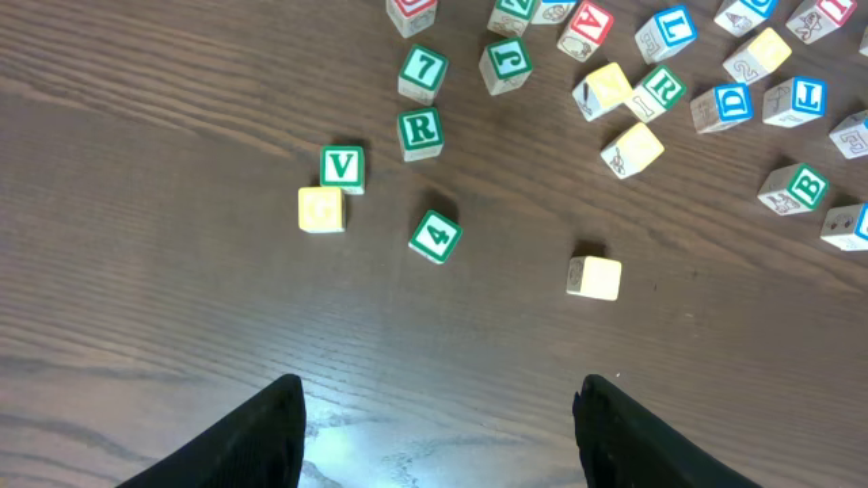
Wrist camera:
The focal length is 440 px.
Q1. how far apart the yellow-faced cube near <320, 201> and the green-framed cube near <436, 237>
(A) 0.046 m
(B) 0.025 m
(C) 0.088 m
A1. (C)

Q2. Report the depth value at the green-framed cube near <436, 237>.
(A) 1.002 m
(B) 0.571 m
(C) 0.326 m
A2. (C)

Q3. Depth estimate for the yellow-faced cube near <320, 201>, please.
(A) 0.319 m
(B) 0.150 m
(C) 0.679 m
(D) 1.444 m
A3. (A)

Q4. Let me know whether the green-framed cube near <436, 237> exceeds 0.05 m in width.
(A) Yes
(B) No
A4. (B)

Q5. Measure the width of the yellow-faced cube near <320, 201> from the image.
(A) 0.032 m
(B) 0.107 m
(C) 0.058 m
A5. (A)

